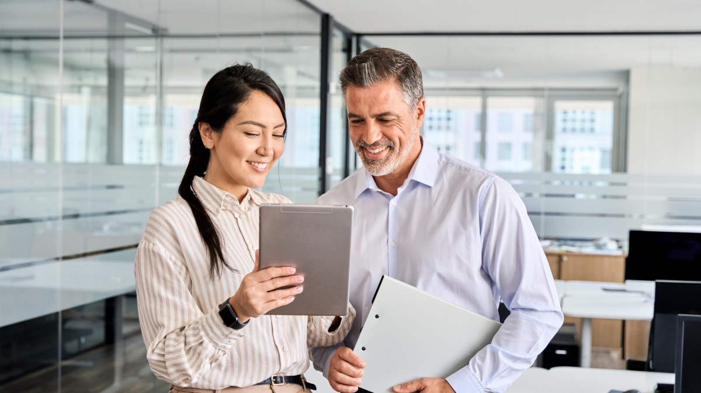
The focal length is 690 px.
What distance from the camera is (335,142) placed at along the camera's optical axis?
684 cm

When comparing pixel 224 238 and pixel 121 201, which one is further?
pixel 121 201

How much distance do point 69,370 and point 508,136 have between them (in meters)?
5.11

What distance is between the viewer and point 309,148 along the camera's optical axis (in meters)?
6.04

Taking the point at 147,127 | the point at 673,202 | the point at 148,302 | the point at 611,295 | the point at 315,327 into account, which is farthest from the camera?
the point at 673,202

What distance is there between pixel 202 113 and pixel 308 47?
447 cm

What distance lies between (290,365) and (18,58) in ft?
5.41

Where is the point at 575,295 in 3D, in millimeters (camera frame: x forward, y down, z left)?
(4914, 711, -1609)

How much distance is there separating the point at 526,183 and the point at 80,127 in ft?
16.5

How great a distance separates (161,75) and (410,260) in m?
2.07

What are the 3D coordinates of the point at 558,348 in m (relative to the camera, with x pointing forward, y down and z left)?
(4.70, 1.05, -1.43)

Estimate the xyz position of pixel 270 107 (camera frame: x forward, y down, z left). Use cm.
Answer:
(160, -21, 19)

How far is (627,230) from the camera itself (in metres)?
6.70

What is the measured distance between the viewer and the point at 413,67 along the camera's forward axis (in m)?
1.76

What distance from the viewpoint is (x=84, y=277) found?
2947 mm

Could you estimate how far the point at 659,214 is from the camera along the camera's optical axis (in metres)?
6.66

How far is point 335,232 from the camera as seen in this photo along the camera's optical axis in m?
1.37

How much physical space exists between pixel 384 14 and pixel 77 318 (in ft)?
13.9

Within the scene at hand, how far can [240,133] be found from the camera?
157cm

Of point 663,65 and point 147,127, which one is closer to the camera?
point 147,127

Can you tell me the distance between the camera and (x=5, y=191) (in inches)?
96.2

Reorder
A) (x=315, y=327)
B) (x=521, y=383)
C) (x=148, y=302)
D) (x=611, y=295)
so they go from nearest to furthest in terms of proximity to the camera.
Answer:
(x=148, y=302), (x=315, y=327), (x=521, y=383), (x=611, y=295)

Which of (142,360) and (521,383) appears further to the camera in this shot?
(142,360)
